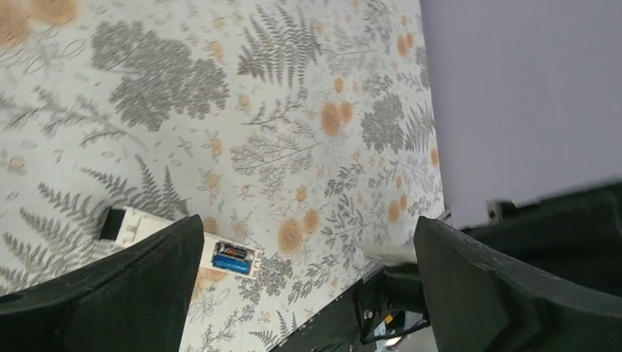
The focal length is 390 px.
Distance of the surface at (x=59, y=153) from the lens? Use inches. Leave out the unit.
10.9

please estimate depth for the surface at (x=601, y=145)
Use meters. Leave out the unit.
0.687

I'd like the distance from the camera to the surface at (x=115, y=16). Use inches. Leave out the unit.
12.3

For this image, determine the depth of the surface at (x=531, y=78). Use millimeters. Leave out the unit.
728

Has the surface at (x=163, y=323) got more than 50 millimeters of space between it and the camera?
yes

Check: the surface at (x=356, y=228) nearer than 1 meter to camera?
yes

